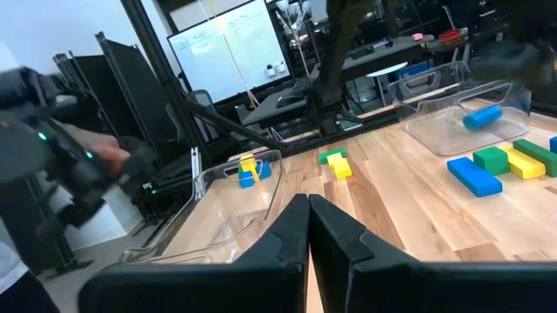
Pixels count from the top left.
(1) Please tell me the depth of the point at [450, 104] as seen from the camera.
Solution: 44.8cm
(2) Please tell me the depth of the point at [379, 203] as seen from the camera.
Solution: 43.1cm
(3) Please tell me the depth of the point at [248, 178] as seen from the camera.
Solution: 69.3cm
(4) Please tell me the depth of the point at [204, 117] as seen from the camera.
Solution: 76.4cm
(5) Please tell me the depth of the point at [250, 36] as seen from the camera.
Solution: 276.1cm
(6) Please tell me the depth of the point at [300, 172] as seen from the camera.
Solution: 65.0cm
